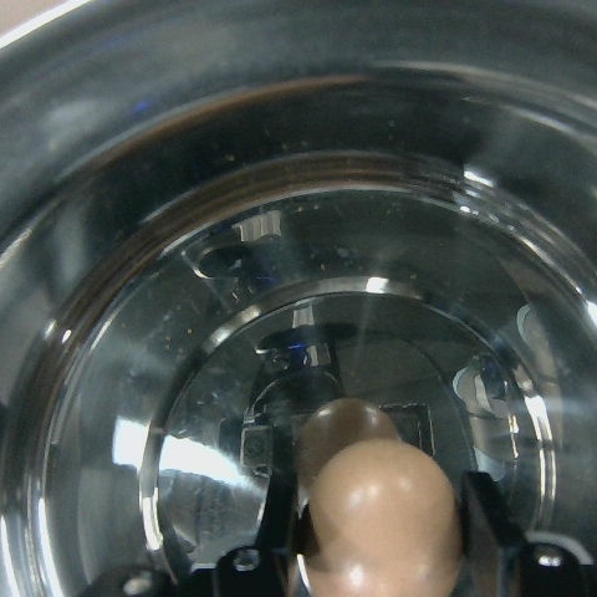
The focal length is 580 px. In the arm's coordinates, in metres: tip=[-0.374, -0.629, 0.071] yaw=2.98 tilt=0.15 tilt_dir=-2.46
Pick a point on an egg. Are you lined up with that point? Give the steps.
Egg: pixel (384, 540)
Going straight down, the gripper lands at: (378, 507)
Error right in the picture ≈ -0.003 m
Error up in the picture ≈ 0.001 m
Picture right, in the arm's axes = (cos(yaw), sin(yaw)) = (cos(2.98), sin(2.98)) = (-0.987, 0.161)
Picture up, in the arm's axes = (-sin(yaw), cos(yaw)) = (-0.161, -0.987)
Move = error right · picture right + error up · picture up = -0.003 · (-0.987, 0.161) + 0.001 · (-0.161, -0.987) = (0.003, -0.001) m
New position = tip + move = (-0.374, -0.629) + (0.003, -0.001) = (-0.371, -0.630) m
Distance to move = √(0.003² + (-0.001)²) = 0.003 m
Lined up (within 0.02 m)? 0.003 < 0.02, so yes
